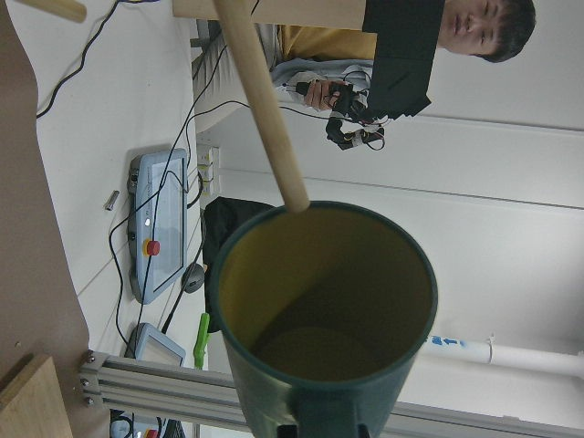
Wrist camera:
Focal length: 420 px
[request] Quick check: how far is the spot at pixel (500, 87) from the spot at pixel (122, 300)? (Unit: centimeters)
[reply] Roughly 203.3cm
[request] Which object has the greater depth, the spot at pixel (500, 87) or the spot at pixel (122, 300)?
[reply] The spot at pixel (500, 87)
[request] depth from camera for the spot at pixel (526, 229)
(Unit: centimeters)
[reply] Roughly 239.4cm
